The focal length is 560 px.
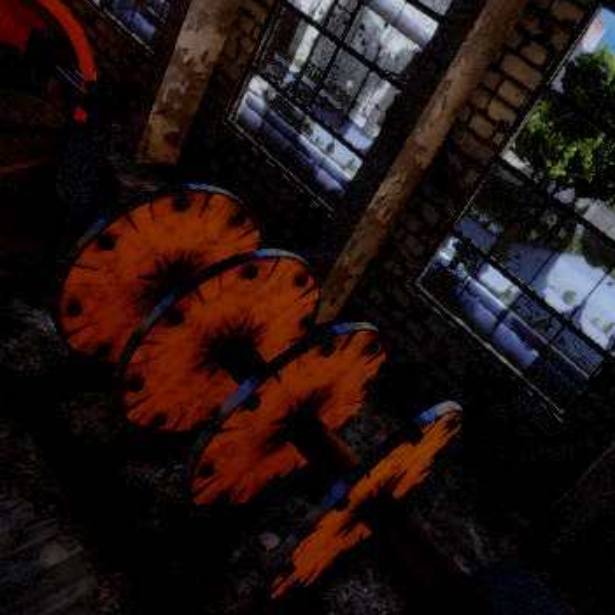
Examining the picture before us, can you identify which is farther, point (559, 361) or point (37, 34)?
point (559, 361)

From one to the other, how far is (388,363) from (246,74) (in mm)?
5279

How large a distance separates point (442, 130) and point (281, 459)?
487 cm

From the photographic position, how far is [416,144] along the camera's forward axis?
7.24 metres

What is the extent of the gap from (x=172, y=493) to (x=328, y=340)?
2137 mm

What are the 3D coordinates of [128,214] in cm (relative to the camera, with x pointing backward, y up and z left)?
(-462, 66, 129)

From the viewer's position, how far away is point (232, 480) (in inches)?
176

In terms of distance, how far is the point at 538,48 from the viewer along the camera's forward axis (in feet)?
22.1

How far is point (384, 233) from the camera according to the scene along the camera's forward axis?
817cm

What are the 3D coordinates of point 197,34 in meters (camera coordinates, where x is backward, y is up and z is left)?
(-9.70, 4.20, 1.60)

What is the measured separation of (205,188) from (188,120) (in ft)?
20.2

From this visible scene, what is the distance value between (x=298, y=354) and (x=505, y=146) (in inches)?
190

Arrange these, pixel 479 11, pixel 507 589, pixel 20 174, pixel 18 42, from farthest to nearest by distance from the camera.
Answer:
pixel 18 42 → pixel 479 11 → pixel 20 174 → pixel 507 589

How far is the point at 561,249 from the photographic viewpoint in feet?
113

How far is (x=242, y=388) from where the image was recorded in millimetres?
3699

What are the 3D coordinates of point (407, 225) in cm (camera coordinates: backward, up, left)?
(-798, 114, -146)

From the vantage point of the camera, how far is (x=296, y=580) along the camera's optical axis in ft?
13.4

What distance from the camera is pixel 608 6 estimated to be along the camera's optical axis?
6.24 m

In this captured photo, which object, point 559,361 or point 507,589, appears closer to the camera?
point 507,589

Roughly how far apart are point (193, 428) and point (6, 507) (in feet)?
6.79

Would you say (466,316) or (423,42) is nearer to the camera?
(466,316)

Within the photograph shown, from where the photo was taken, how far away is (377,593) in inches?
194

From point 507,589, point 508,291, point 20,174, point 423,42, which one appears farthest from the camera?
point 423,42
